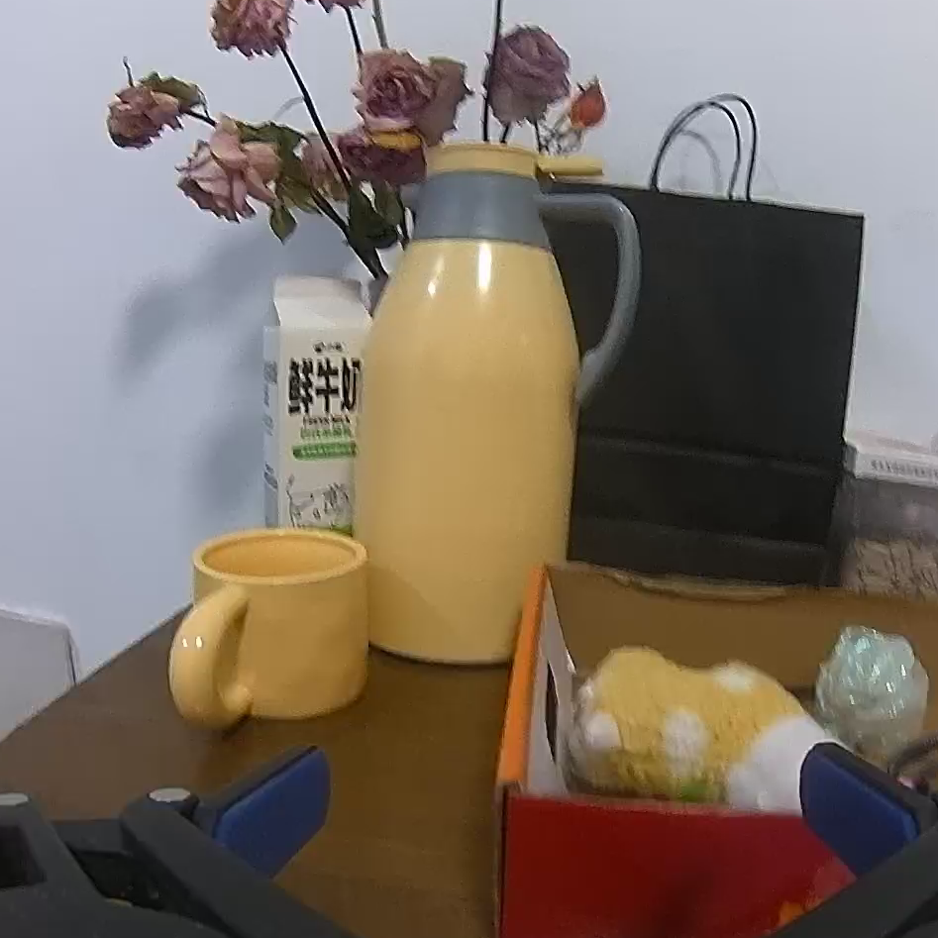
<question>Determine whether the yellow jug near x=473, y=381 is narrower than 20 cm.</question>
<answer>Yes.</answer>
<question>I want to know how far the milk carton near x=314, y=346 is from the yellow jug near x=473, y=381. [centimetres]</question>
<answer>Looks like 16.4 cm.</answer>
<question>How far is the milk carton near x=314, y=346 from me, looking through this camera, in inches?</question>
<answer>Roughly 19.2 in from the viewpoint.</answer>
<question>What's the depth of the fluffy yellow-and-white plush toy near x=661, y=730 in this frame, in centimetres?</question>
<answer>I'd say 27.4 cm.</answer>
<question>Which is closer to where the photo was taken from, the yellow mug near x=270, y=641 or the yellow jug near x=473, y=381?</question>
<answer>The yellow mug is closer.</answer>
